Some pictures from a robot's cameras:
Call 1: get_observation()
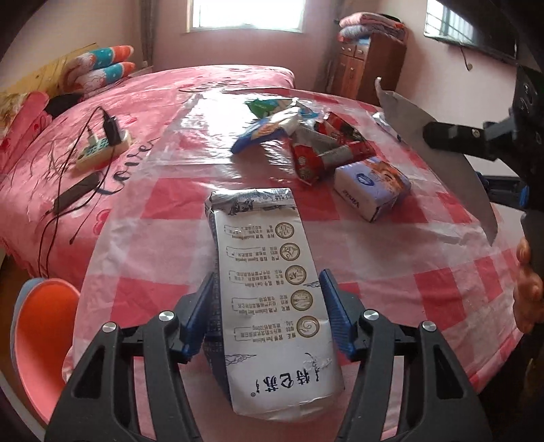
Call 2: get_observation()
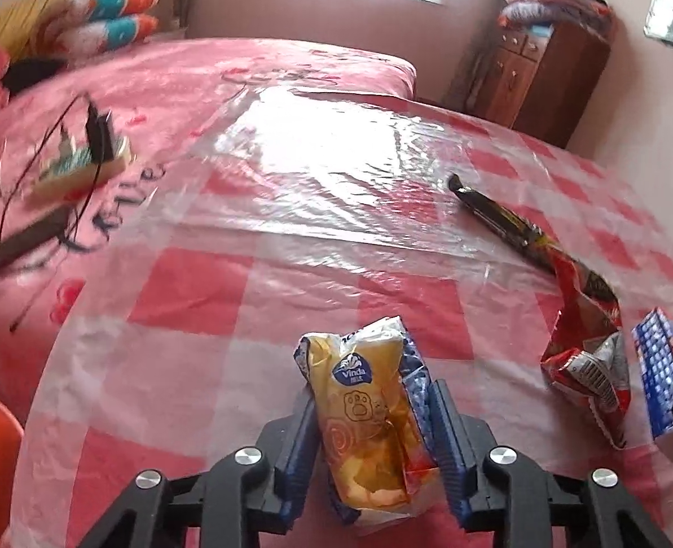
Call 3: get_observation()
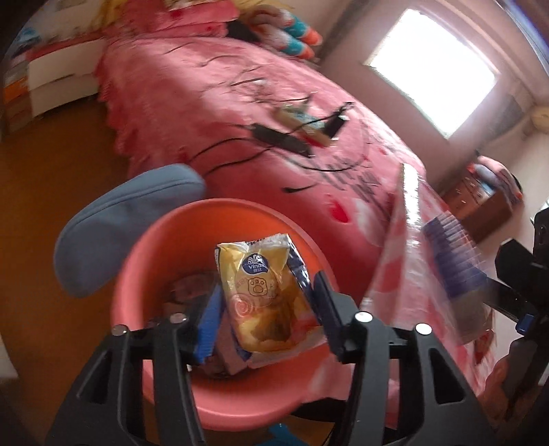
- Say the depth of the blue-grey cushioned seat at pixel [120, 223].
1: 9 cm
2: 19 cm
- 2
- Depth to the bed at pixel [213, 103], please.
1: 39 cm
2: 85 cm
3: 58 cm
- 1
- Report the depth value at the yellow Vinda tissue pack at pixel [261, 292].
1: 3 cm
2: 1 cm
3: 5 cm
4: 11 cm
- 4
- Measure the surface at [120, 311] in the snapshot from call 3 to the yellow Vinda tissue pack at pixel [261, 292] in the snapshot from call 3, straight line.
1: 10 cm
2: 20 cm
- 1
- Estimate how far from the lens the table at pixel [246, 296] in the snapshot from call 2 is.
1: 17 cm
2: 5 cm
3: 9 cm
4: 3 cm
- 1
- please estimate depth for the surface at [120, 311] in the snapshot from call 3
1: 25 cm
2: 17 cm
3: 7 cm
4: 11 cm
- 4
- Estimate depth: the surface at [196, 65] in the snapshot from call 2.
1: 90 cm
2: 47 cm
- 1
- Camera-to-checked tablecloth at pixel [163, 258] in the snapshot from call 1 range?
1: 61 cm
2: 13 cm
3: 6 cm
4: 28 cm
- 2
